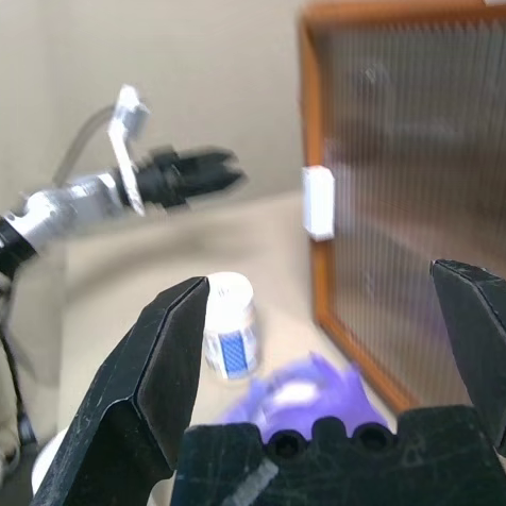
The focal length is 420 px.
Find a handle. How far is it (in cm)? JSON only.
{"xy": [318, 202], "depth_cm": 36.0}
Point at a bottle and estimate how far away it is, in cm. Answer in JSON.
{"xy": [225, 325], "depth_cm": 35.5}
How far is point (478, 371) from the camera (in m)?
0.083
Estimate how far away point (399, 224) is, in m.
0.287
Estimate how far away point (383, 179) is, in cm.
29.3
